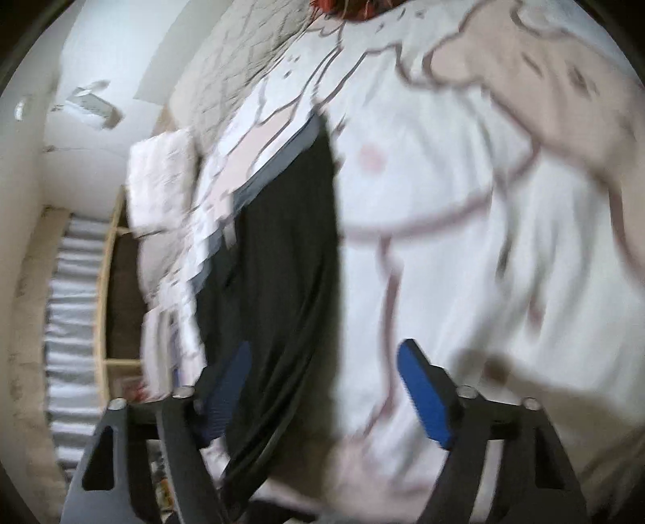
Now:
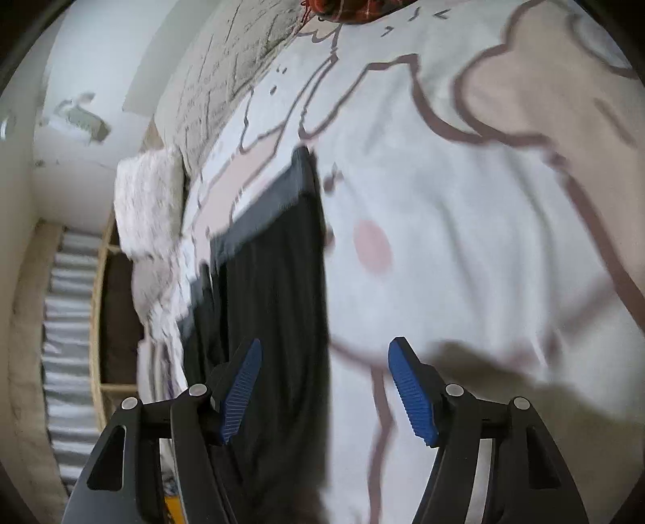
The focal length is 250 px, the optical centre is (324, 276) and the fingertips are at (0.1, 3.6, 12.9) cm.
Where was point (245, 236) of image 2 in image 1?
[265, 181]
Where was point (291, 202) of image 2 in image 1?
[307, 146]
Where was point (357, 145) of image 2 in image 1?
[358, 102]
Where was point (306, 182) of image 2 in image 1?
[321, 131]
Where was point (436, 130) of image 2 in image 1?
[411, 87]
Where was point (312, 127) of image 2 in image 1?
[323, 96]
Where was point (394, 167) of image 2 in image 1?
[385, 111]
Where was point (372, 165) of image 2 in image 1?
[369, 111]
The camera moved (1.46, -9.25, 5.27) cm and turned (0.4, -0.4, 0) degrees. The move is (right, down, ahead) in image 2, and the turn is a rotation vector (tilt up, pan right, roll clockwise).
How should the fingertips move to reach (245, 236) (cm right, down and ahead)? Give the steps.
Same point in image 1: (265, 181)
Lens distortion: too large to triangulate
Estimated depth ≈ 31.8 cm
Right of the camera ≈ -10.6 cm
Down from the camera ≈ -5.4 cm
Offset = (right, down, depth) - fingertips = (-10.6, -5.4, 31.8) - (0.1, 3.6, 12.9) = (-10.7, -9.0, 18.9) cm
Between the fingers? no
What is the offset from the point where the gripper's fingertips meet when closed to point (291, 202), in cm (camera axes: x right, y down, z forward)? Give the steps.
Same point in image 1: (307, 146)
Lens distortion: too large to triangulate
Estimated depth ≈ 24.4 cm
Right of the camera ≈ -3.4 cm
Down from the camera ≈ -7.6 cm
Offset = (right, down, depth) - fingertips = (-3.4, -7.6, 24.4) - (0.1, 3.6, 12.9) = (-3.5, -11.2, 11.5) cm
Between the fingers? no
